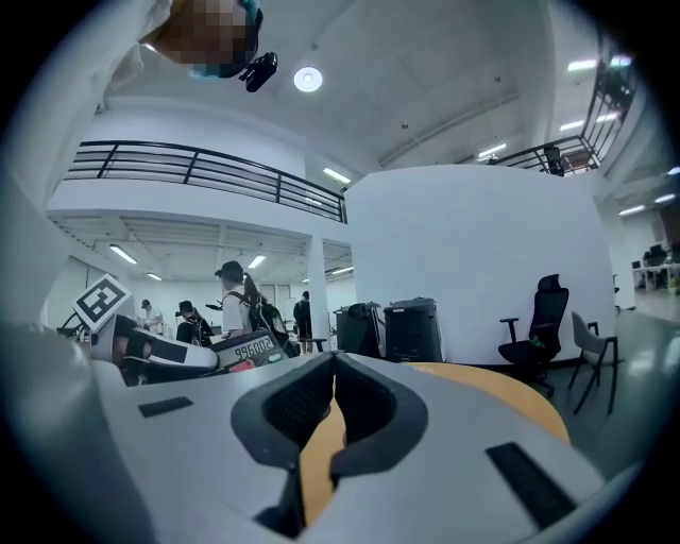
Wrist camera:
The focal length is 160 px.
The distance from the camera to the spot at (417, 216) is 221.5 cm.
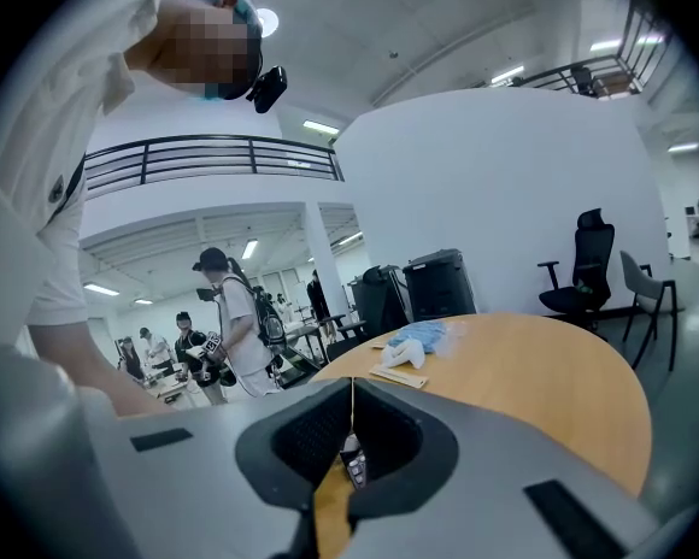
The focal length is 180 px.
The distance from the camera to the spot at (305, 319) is 534.7 cm.
